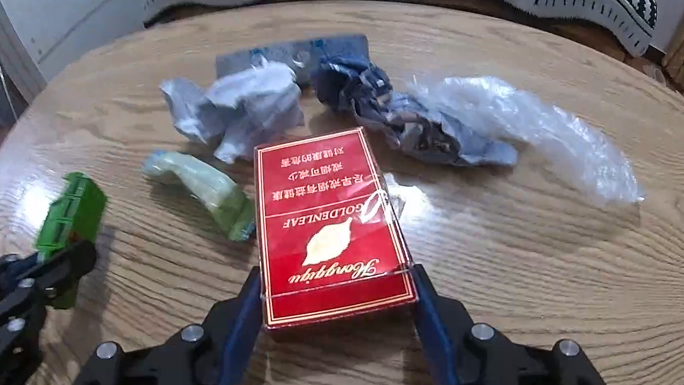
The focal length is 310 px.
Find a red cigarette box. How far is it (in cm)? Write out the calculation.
Pixel: (331, 232)
Opposite edges: (259, 240), (393, 214)
Apparent size = sqrt((393 - 259)**2 + (240 - 214)**2) = 136 px
Actual size ~ 5.4 cm
Distance from the camera = focal length * actual size / apparent size = 310 * 5.4 / 136 = 12.3 cm
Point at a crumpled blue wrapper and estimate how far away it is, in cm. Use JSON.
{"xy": [362, 91], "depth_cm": 15.3}
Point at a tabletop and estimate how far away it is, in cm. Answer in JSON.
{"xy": [561, 321], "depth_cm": 10.7}
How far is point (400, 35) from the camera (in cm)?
23.7
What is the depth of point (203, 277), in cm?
13.9
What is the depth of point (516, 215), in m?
0.139
